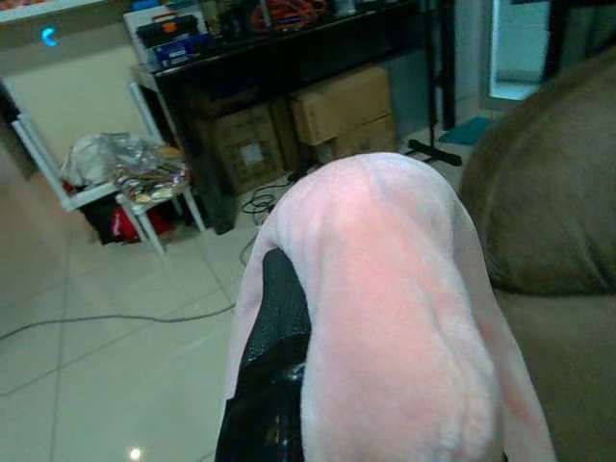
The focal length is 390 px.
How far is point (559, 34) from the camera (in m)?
0.827
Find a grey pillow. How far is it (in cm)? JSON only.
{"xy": [537, 190], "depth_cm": 51.0}
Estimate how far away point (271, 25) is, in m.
1.395
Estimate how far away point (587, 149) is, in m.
0.487
